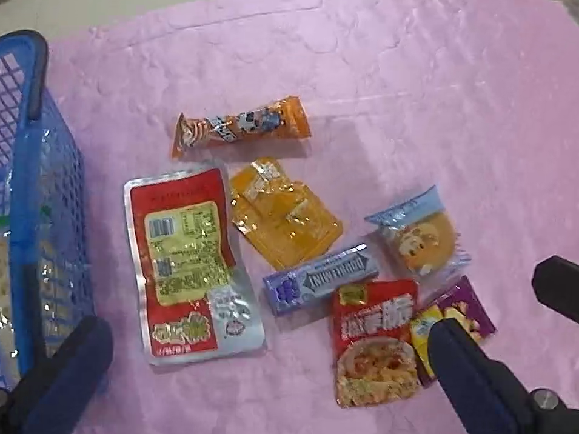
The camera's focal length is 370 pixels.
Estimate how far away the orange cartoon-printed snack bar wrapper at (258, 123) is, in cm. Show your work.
True size ≈ 10.8 cm
Edge pixels: (175, 136), (305, 116)
Apparent size = √((305 - 175)² + (136 - 116)²) = 132 px
Distance = focal length × true size / apparent size = 370 × 10.8 / 132 = 30.3 cm
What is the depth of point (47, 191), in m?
0.211
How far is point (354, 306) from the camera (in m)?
0.249
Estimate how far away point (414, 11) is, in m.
0.380
